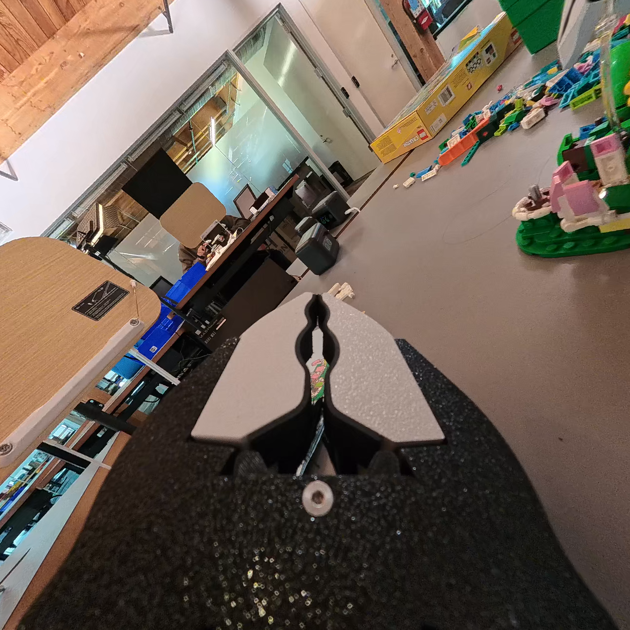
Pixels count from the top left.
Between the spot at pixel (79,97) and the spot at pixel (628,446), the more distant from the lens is the spot at pixel (79,97).
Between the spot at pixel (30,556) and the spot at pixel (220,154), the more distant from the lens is the spot at pixel (220,154).
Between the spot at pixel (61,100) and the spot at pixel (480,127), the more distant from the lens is the spot at pixel (61,100).
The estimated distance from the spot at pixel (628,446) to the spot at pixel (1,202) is 4.61 meters.
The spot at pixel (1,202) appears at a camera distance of 2.84 meters.
